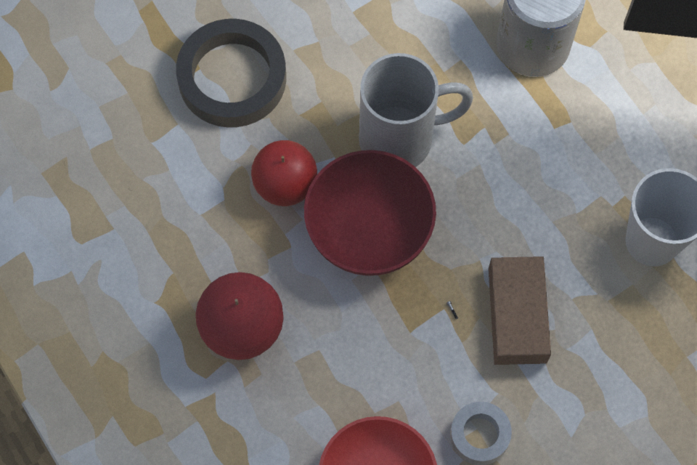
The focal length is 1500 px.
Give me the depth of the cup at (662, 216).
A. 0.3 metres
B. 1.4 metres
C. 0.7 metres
B. 1.4 metres
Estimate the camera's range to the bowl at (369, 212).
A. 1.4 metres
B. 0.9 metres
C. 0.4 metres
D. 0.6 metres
A. 1.4 metres
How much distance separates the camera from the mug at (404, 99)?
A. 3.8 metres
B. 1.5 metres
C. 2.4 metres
B. 1.5 metres
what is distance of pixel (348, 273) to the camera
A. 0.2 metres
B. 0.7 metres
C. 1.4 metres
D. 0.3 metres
C. 1.4 metres
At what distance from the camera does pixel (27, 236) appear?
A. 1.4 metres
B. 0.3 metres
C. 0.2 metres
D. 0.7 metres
A. 1.4 metres
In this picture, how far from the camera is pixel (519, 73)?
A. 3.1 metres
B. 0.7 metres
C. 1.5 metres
C. 1.5 metres
